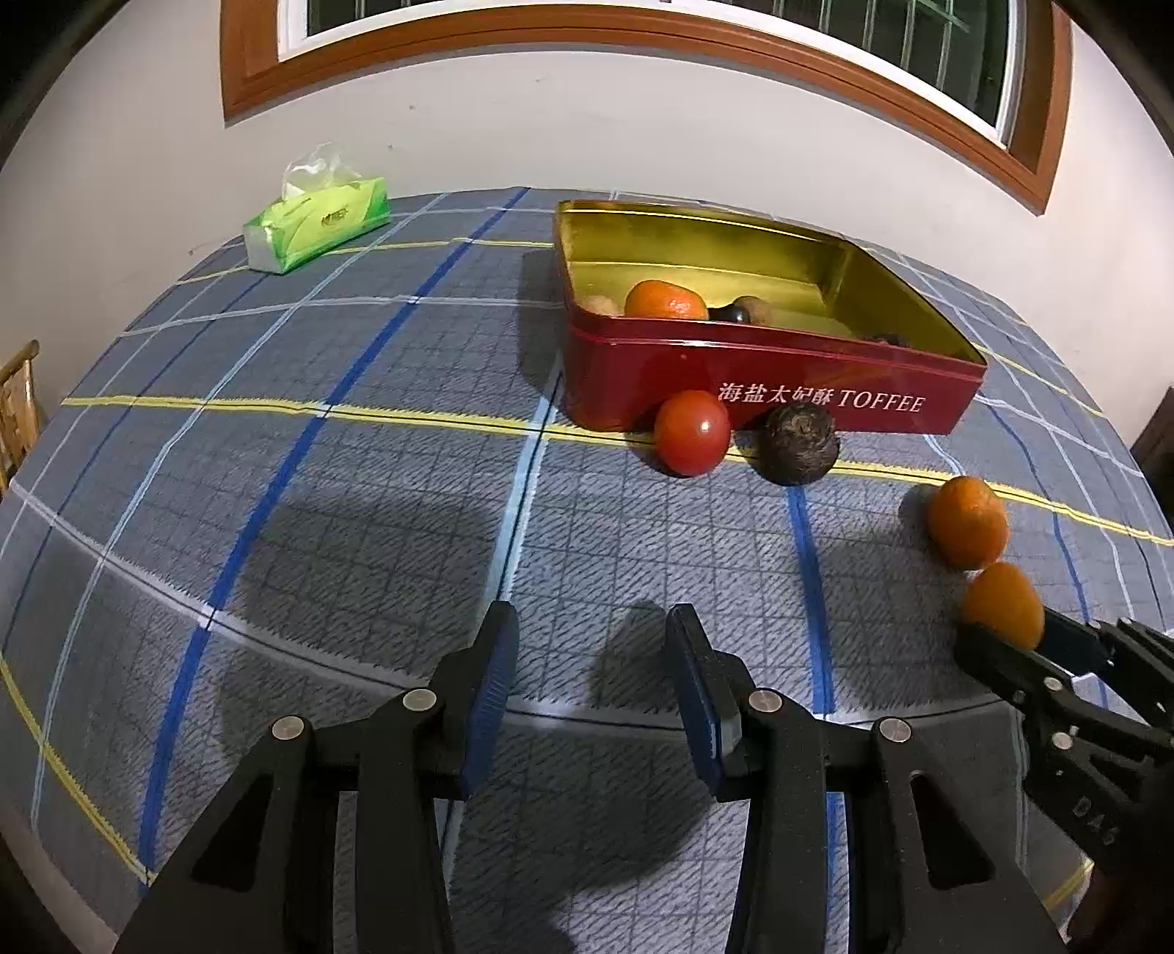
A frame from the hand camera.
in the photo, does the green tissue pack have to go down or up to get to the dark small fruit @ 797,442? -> down
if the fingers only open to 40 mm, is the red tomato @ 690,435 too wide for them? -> no
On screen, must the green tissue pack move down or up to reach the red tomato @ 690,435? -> down
